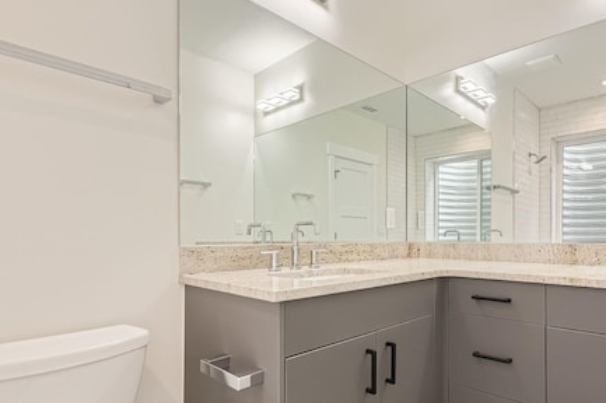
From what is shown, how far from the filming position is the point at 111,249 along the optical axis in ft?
4.32

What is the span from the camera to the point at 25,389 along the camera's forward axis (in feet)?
3.12

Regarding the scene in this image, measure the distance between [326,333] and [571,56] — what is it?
182 centimetres

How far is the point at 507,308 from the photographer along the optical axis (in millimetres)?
1358

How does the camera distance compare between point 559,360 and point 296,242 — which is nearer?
point 559,360

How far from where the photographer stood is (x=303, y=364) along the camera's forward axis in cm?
106

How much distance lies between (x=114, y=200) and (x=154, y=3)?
0.72m

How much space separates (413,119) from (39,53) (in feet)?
6.34

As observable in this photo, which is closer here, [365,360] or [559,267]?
[365,360]

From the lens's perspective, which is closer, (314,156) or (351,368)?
(351,368)

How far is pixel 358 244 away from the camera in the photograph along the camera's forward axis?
2.11m

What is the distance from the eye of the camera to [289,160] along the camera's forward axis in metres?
1.88

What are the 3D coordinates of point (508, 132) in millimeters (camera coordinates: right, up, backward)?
(1148, 382, -2025)

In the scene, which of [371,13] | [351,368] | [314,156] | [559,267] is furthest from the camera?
[371,13]

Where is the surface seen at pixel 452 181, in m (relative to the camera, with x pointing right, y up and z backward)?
(0.95, 0.12, -2.31)

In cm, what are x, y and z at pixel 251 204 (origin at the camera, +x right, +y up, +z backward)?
(-21, -2, -170)

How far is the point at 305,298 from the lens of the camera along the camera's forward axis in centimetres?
109

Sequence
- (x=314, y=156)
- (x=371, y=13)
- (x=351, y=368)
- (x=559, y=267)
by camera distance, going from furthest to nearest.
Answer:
1. (x=371, y=13)
2. (x=314, y=156)
3. (x=559, y=267)
4. (x=351, y=368)

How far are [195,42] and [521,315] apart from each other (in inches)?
63.7

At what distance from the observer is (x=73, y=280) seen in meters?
1.24

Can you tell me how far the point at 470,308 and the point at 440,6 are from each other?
188 cm

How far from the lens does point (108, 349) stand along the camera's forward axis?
1.06 meters

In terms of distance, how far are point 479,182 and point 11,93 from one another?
2.07 m
